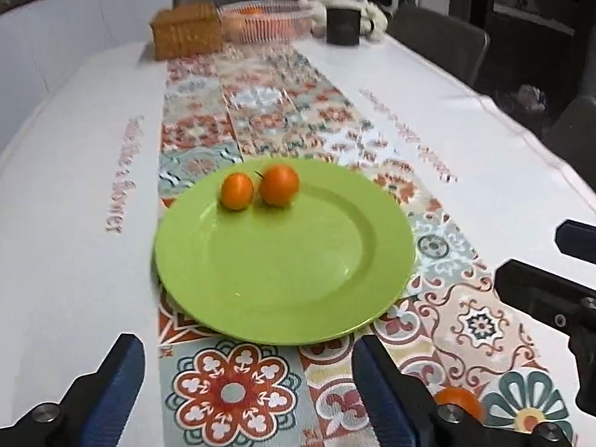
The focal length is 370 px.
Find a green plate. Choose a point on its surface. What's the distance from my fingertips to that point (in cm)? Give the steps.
Where the fingertips would meet: at (247, 341), depth ≈ 13.1 cm
Green plate: at (307, 271), depth ≈ 29.7 cm
Ahead = object depth − fingertip depth = 29.7 − 13.1 = 16.6 cm
Right of the fingertips ≈ 4.8 cm
Down from the fingertips ≈ -1.3 cm
Straight-line distance = √(ahead² + right² + down²) = √(16.6² + 4.8² + (-1.3)²) = 17.3 cm
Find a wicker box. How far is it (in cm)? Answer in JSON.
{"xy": [190, 29], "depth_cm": 72.4}
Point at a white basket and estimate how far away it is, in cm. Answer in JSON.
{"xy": [274, 18], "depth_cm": 75.1}
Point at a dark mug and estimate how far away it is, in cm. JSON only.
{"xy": [341, 18], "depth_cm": 73.3}
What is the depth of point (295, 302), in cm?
27.6
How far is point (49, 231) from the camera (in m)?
0.367
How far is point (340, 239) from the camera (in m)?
0.318
